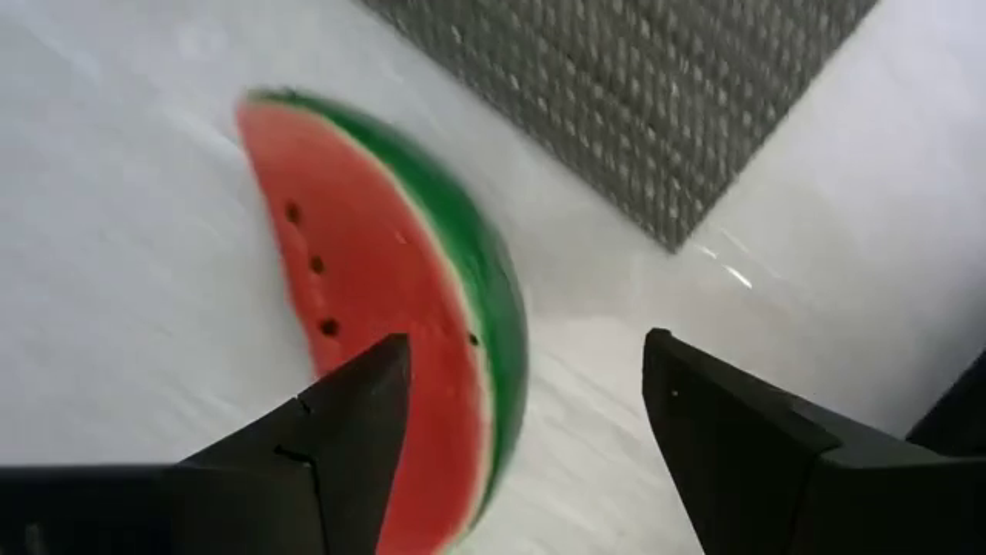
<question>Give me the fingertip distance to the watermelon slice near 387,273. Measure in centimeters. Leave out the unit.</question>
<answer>4.3</answer>
